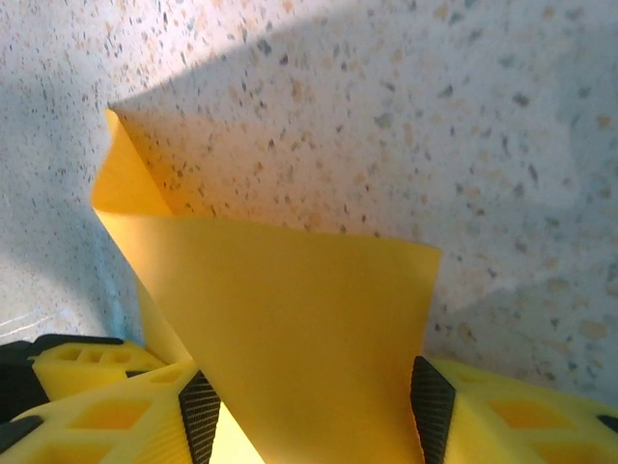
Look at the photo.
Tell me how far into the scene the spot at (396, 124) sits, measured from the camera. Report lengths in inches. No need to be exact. ~3 inches.
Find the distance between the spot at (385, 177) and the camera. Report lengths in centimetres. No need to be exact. ~9 centimetres.
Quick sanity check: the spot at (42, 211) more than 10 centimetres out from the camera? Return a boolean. True
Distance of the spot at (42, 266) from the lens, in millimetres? ~269 millimetres.
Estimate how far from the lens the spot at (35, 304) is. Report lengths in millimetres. ~308 millimetres.
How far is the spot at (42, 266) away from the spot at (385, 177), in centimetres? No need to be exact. ~28 centimetres.
